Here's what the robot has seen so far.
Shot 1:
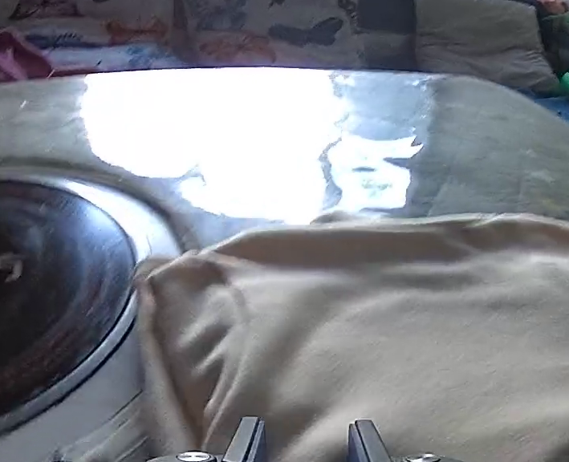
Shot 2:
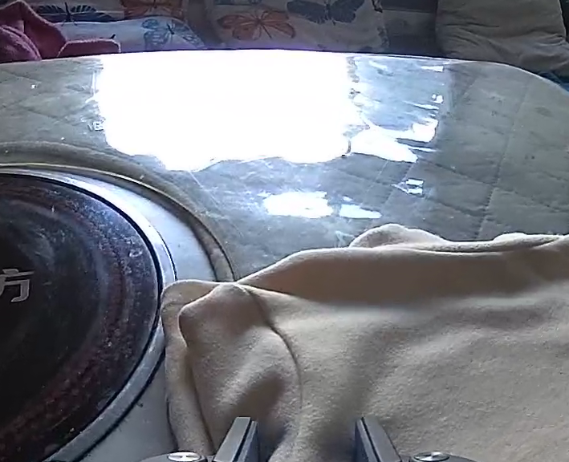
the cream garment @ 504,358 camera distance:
207 mm
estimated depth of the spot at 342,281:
229 mm
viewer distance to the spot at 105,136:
380 mm
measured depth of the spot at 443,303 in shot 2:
230 mm
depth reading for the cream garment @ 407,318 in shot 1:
239 mm
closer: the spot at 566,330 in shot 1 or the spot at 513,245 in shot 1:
the spot at 566,330 in shot 1
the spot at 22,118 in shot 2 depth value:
400 mm
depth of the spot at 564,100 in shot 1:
2032 mm
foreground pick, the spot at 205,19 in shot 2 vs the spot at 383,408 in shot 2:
the spot at 383,408 in shot 2
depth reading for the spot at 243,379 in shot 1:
185 mm
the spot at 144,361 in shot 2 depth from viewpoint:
222 mm
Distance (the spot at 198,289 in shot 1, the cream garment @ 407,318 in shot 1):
85 mm
